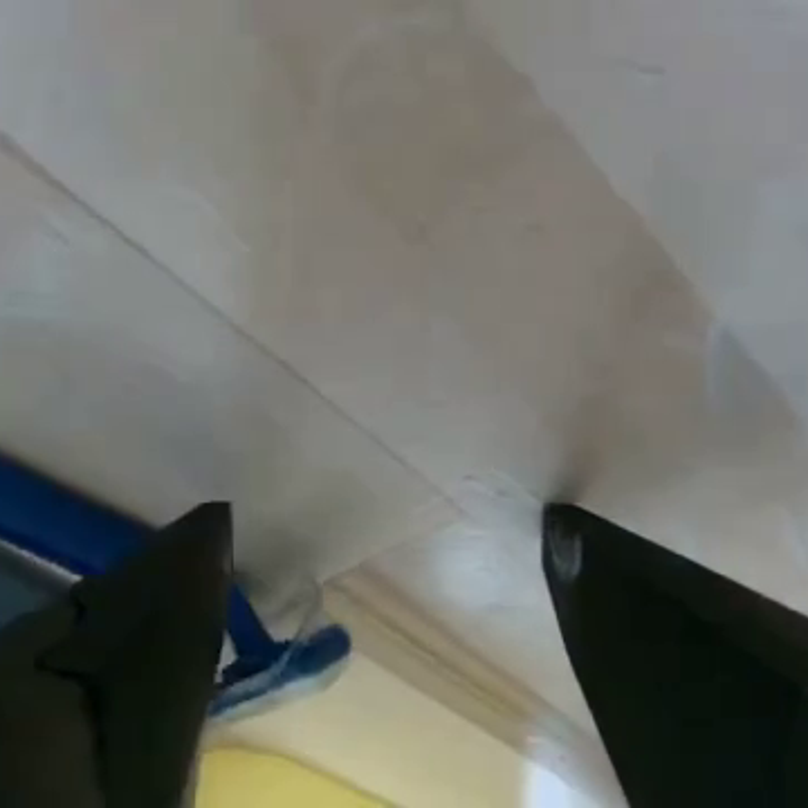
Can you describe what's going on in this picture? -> Two dark gripper fingers reach in from the lower corners over a pale, wood-like surface with seams running across it. A blue object with a flared end sits near the left finger, and something bright yellow shows at the bottom edge. The picture is rather blurry.
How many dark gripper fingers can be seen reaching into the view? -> Two
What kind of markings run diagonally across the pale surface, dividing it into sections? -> Seams
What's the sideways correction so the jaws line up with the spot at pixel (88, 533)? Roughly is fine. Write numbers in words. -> left: five centimetres
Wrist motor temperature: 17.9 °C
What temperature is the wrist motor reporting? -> 17.9 °C
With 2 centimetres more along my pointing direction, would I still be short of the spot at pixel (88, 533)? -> no
